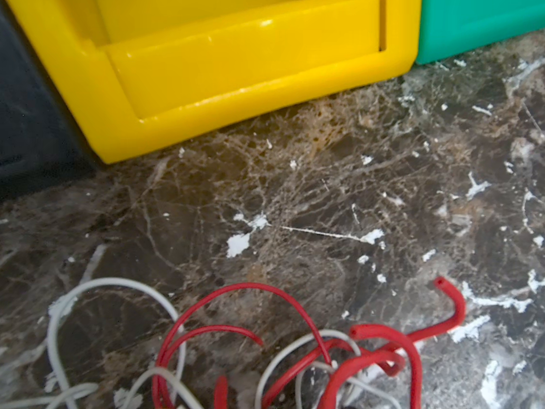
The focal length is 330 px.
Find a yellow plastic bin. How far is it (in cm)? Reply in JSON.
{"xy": [178, 44], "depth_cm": 9.6}
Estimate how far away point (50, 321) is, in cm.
11.3
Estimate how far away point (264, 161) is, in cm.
14.1
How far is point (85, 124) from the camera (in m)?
0.093
